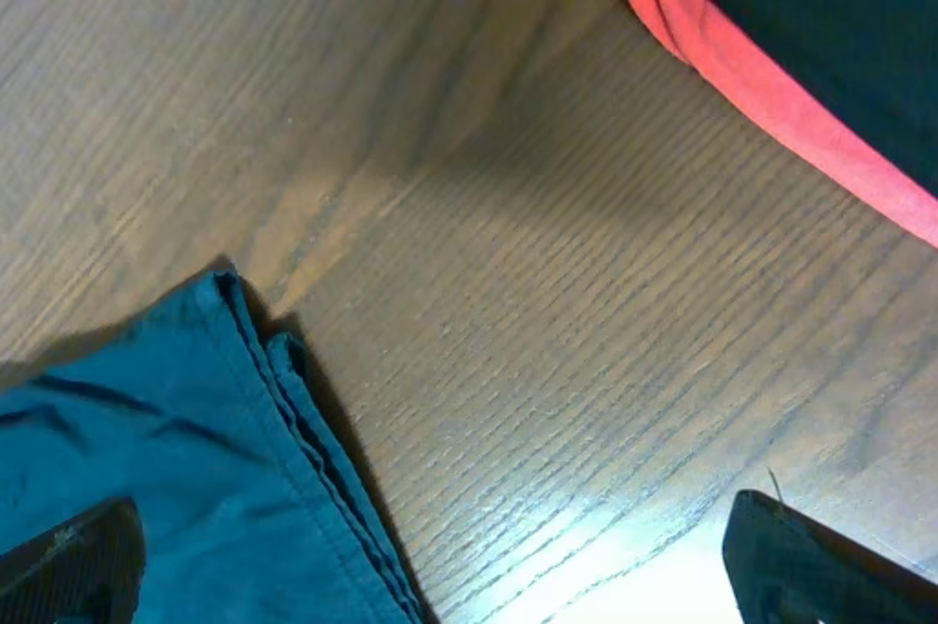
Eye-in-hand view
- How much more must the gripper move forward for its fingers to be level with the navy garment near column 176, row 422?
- 144 mm.
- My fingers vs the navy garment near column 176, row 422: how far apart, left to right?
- Left by 111 mm.
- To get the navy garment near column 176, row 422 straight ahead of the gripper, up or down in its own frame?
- Down.
